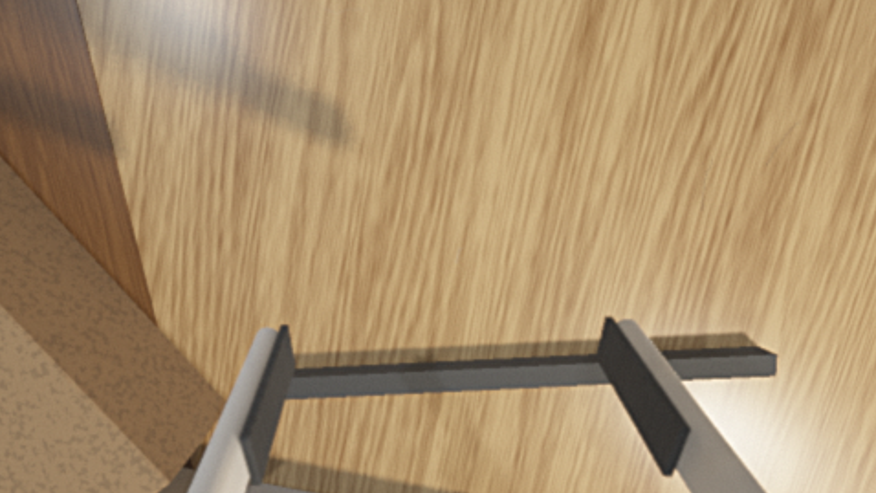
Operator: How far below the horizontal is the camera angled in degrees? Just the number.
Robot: 80
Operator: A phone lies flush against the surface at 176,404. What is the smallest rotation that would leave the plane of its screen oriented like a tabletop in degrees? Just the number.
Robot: 90
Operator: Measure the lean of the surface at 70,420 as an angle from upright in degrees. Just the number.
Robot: 90
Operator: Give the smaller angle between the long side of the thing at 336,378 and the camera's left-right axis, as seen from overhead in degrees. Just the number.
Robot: 2
